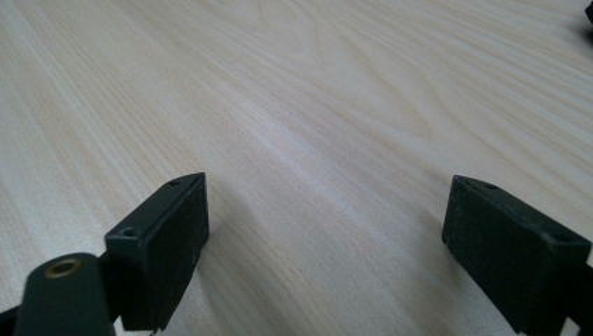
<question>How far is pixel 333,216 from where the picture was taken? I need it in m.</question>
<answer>Approx. 0.107 meters</answer>
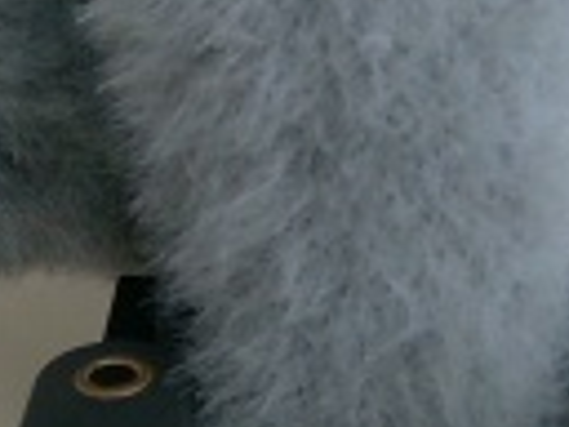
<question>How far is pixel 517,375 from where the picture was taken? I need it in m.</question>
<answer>Approx. 0.074 meters</answer>
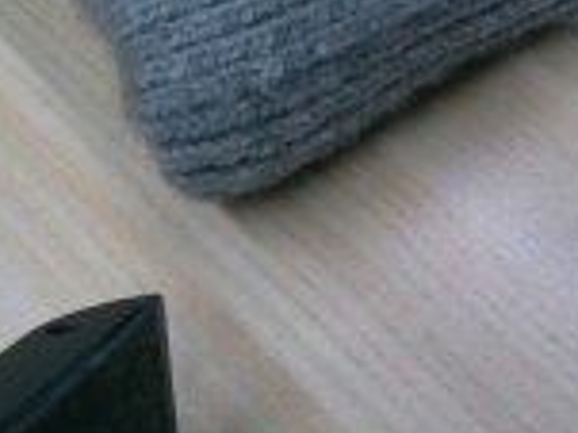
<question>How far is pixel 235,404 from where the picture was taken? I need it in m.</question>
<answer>Approx. 0.104 meters</answer>
